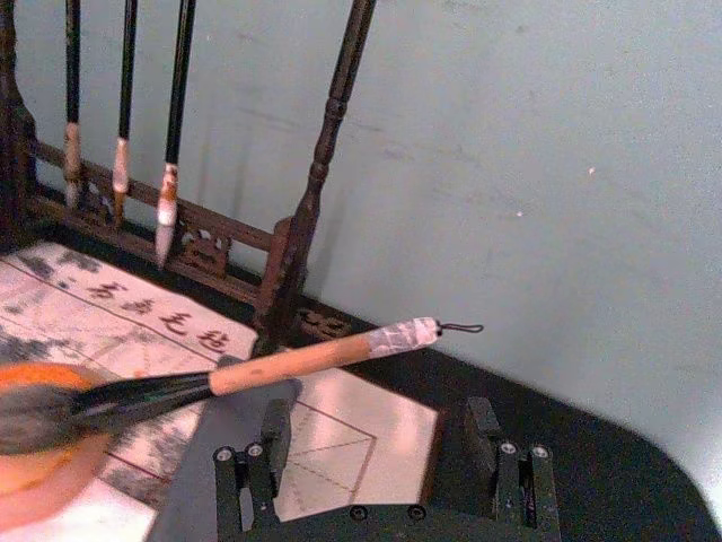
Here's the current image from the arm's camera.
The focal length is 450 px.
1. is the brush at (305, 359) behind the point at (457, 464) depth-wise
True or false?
false
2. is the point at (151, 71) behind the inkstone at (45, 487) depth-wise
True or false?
true
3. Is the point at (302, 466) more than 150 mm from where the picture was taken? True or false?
true
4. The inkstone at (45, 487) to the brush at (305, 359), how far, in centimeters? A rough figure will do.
about 14 cm
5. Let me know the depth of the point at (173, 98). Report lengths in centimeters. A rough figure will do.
about 28 cm
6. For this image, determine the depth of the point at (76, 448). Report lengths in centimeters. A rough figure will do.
about 23 cm
